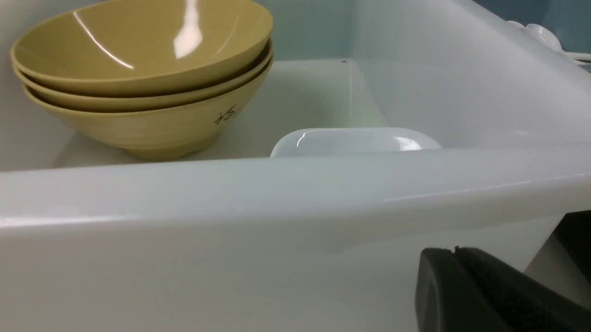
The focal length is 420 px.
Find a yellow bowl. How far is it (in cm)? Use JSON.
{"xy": [122, 47], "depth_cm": 41.8}
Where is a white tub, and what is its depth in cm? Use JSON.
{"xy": [237, 243], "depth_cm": 13.9}
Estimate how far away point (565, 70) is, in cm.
20.7
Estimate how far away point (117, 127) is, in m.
0.32
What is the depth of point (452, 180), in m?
0.14
